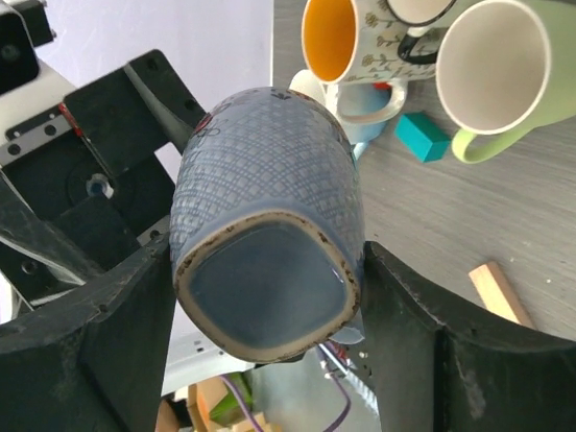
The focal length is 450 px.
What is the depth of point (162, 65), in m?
0.248
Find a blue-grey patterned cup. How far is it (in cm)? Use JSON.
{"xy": [266, 213], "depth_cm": 10.8}
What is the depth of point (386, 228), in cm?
54.2
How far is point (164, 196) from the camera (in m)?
0.256
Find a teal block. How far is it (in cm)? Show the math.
Position in the image: (421, 135)
Edge pixels: (401, 116), (442, 157)
Apparent span = √((442 - 401)² + (157 - 116)²) = 58 px
Real span ≈ 5.7 cm
Distance from the camera = focal length × real span / apparent span = 450 × 5.7 / 58 = 44.2 cm
